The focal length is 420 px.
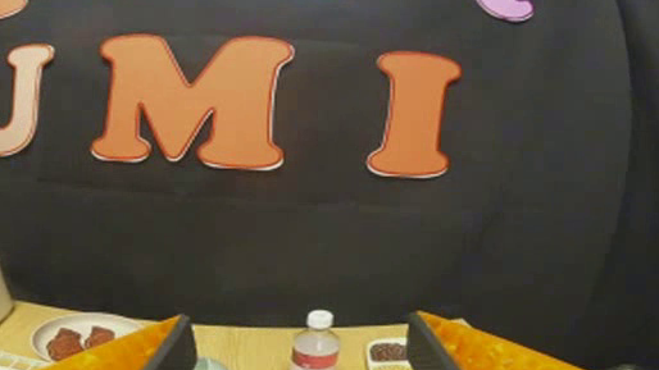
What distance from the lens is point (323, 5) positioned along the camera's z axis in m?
0.671

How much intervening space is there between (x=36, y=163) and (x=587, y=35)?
117.4cm

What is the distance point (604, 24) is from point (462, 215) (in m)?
0.602

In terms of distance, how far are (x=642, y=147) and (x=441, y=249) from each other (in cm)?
54.6

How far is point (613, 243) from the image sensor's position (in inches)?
32.63

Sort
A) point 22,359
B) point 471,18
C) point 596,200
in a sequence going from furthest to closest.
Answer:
point 596,200
point 471,18
point 22,359

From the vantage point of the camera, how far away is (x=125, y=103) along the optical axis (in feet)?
2.172

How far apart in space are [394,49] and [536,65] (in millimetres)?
305

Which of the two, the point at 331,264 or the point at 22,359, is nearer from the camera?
the point at 22,359

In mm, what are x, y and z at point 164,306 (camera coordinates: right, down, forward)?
(-317, 277, 746)

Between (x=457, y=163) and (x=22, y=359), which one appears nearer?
(x=22, y=359)

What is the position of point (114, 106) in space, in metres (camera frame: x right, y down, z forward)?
(-0.377, -0.159, 0.660)

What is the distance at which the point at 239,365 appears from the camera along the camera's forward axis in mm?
597

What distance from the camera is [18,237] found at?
2.234ft

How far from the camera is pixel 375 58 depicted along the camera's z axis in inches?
27.63

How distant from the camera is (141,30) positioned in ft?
2.096

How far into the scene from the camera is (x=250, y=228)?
2.418 feet

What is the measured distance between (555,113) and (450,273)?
0.430 metres

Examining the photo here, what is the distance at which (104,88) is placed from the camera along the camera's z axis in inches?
25.71

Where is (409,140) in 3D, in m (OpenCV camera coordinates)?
(0.145, -0.091, 0.741)

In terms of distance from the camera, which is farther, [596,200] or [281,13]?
[596,200]

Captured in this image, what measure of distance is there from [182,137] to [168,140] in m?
0.026

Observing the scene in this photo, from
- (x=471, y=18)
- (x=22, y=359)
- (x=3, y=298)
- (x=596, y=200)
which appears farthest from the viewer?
(x=596, y=200)
